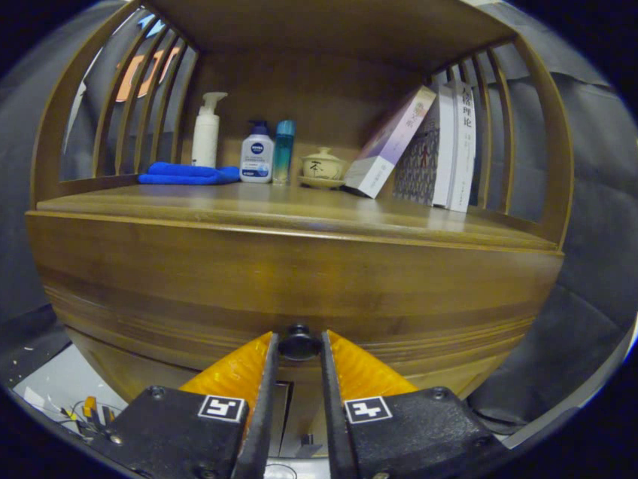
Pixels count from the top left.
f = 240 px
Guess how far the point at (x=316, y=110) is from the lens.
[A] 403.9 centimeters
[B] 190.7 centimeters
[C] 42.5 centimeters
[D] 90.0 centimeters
C
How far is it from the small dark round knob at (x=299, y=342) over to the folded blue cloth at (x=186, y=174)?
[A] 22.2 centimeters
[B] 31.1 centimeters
B
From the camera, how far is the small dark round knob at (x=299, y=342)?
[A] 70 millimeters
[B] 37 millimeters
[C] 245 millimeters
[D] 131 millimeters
D
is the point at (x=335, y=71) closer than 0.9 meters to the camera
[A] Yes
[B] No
A
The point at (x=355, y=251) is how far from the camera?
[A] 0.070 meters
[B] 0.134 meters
B
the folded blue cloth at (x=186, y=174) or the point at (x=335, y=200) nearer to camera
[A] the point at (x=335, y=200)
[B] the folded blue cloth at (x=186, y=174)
A
